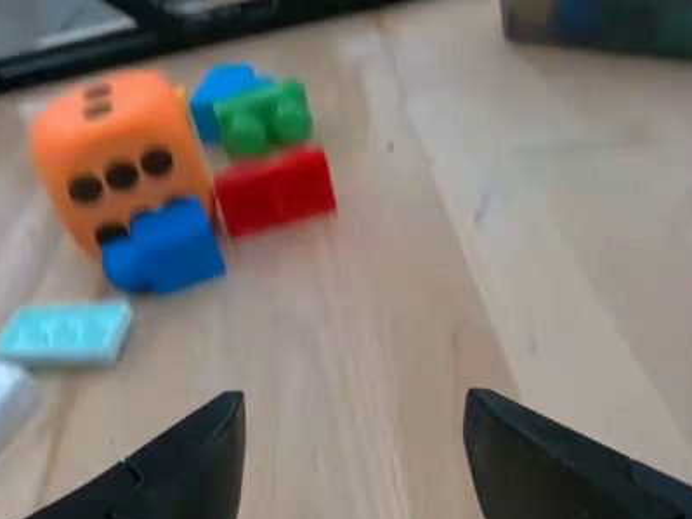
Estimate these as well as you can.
Of the green block at <264, 118> and the blue block at <160, 261>, the fingers are closer to the blue block.
Looking down the gripper's axis, the fingertips are behind the red block at <274, 191> by 21.6cm.
Relative to where the gripper currently aims, the red block at <274, 191> lies 2.4cm to the left and 1.0cm up.
